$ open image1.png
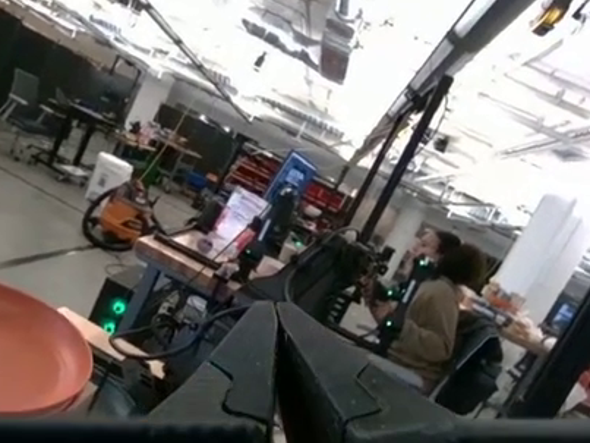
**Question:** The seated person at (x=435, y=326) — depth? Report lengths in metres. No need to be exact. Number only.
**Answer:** 2.1

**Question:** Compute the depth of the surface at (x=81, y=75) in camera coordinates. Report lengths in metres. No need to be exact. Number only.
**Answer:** 5.3

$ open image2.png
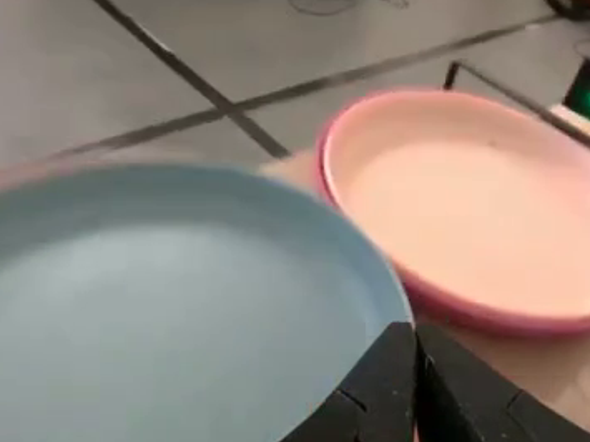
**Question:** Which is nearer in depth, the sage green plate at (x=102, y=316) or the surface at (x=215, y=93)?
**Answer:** sage green plate at (x=102, y=316)

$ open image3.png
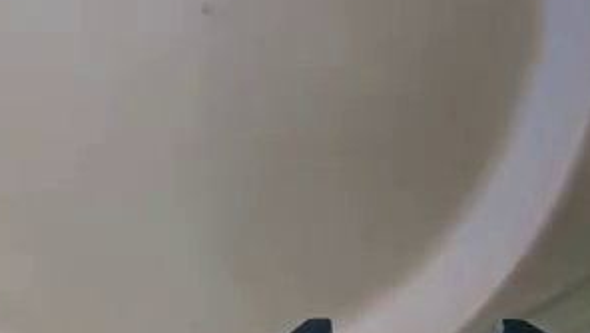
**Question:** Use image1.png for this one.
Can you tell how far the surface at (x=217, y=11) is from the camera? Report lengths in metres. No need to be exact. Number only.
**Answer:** 5.1

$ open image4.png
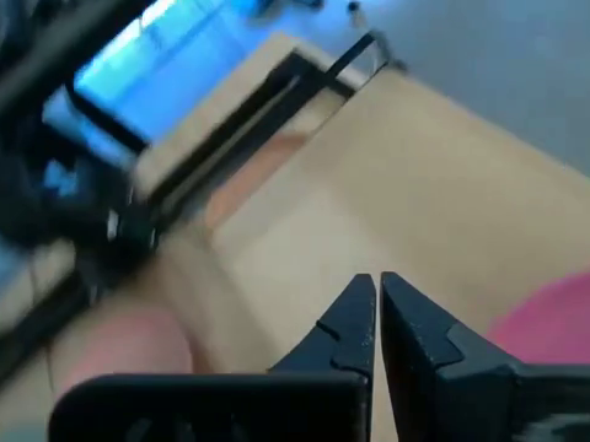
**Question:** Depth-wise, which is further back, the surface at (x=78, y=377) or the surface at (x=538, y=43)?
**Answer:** surface at (x=538, y=43)

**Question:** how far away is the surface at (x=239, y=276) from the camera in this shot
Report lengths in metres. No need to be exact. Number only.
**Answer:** 0.3

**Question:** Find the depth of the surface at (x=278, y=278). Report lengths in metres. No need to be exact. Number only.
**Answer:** 0.3

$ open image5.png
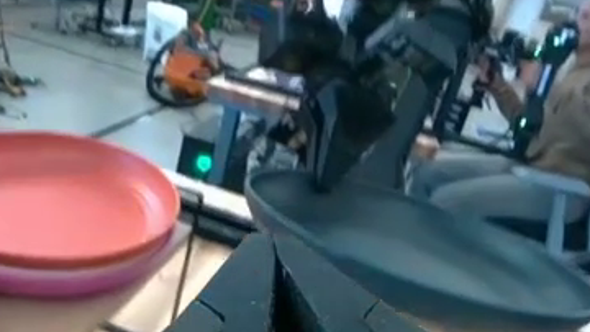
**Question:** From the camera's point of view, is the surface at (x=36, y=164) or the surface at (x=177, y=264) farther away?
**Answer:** surface at (x=177, y=264)

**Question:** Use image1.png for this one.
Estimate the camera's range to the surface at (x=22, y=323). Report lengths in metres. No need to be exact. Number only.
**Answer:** 0.4

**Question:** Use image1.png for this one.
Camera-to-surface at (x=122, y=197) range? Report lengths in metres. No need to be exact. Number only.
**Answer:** 4.4

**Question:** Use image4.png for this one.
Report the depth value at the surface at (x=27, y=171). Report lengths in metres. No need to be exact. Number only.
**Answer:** 0.5

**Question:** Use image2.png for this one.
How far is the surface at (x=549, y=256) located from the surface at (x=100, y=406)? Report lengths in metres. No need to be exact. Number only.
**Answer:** 0.2

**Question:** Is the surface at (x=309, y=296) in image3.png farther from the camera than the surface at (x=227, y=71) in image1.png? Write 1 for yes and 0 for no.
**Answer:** 0

